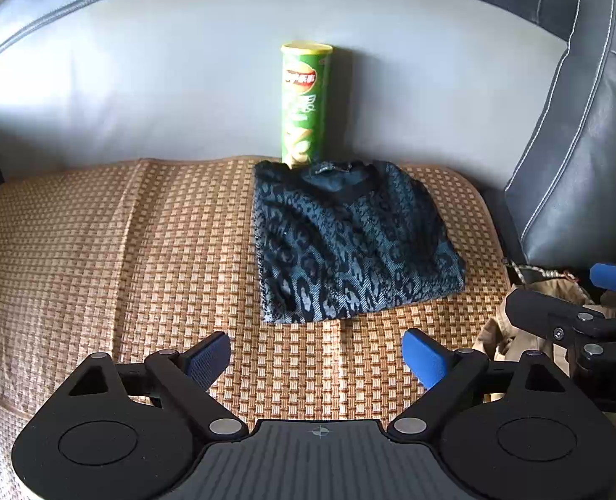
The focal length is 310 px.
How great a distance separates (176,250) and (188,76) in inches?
10.59

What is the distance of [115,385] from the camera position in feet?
0.217

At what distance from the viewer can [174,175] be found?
495 millimetres

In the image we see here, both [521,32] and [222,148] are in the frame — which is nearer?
[521,32]

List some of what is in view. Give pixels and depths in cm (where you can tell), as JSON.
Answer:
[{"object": "woven mat", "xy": [137, 248], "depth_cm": 40.9}, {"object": "green chip can", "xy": [305, 105]}, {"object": "dark leather cushion", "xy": [578, 164]}]

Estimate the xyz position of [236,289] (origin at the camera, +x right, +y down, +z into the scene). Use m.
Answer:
(-0.090, 0.049, 0.383)

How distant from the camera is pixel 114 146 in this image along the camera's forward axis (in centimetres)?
48.4

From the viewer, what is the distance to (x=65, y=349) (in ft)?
1.047

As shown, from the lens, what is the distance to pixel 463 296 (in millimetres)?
388

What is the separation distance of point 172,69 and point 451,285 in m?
0.503

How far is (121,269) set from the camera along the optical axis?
38.8 cm

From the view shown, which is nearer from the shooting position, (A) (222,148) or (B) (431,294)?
(B) (431,294)

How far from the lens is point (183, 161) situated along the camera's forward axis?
523 mm

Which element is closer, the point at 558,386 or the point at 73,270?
the point at 558,386

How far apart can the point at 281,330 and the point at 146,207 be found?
294 mm

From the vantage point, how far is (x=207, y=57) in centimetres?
38.2

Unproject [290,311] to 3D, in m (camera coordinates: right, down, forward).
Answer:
(-0.020, 0.070, 0.349)

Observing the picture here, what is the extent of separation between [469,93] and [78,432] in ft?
1.755
